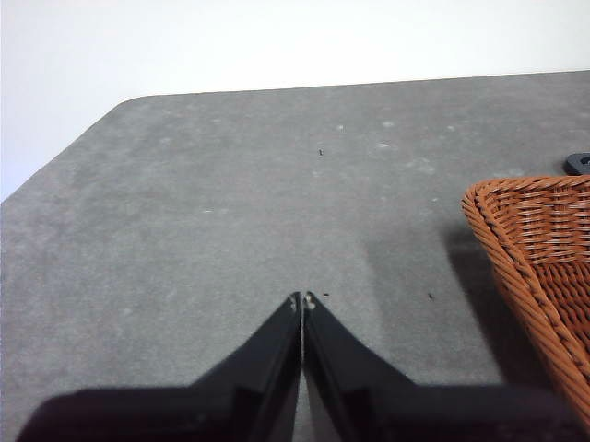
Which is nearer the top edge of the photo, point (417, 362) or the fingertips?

the fingertips

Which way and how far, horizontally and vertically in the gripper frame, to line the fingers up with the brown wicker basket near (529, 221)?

right by 16.2 cm, down by 3.3 cm

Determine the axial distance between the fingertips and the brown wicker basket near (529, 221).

around 16.5 cm

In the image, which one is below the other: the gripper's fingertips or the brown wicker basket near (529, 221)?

the gripper's fingertips

